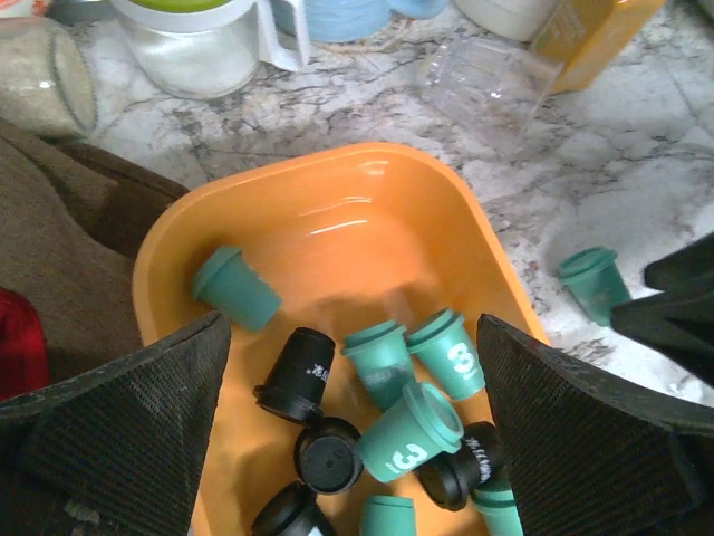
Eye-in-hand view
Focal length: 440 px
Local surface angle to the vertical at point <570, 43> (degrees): 3
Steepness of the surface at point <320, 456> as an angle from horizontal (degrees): 8
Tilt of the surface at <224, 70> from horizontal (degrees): 78
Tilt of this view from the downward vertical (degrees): 21
